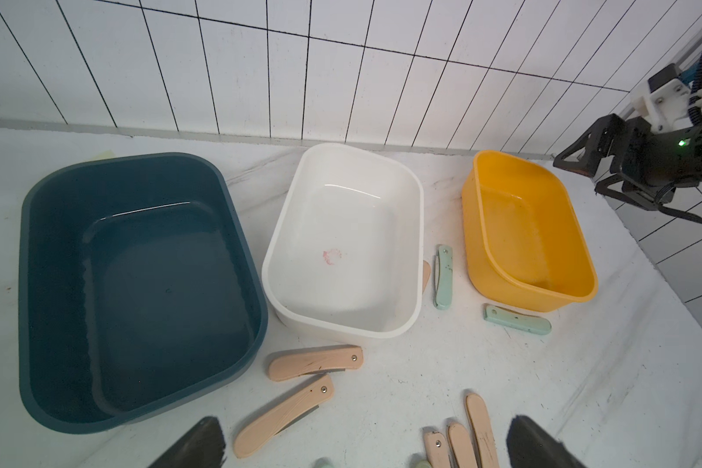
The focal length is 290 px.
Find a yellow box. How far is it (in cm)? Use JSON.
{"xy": [528, 258], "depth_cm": 45.9}
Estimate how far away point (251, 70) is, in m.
0.41
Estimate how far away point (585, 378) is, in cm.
37.9
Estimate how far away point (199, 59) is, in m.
0.38
